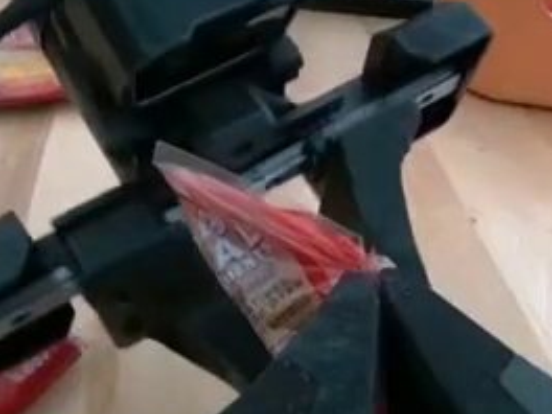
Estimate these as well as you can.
Q: I need to know if the surface at (469, 162) is closer than 18 centimetres to the camera. Reply YES or NO.
A: NO
Q: Give me the direct distance from the surface at (490, 99) to the surface at (124, 61). I need it in cm. Use a full sentence.
A: From the surface at (490, 99) to the surface at (124, 61) it is 40.0 centimetres.
Q: Let me know whether the surface at (402, 44) is farther from the camera than 10 centimetres. Reply YES or NO.
A: YES
Q: How far is the surface at (490, 99) from me, looking through this camera, in cm? Use a full sentence.
A: Along the camera's viewing axis, the surface at (490, 99) is 49.5 centimetres out.
Q: depth check: the surface at (130, 360) beyond the surface at (124, 61)? Reply YES or NO.
A: YES
Q: Is the surface at (270, 122) less than 10 centimetres out from the lens? Reply YES or NO.
A: NO
Q: What's the distance from my viewpoint to the surface at (373, 168), in cm? Use a full sentence.
A: The camera depth at the surface at (373, 168) is 18.1 centimetres.
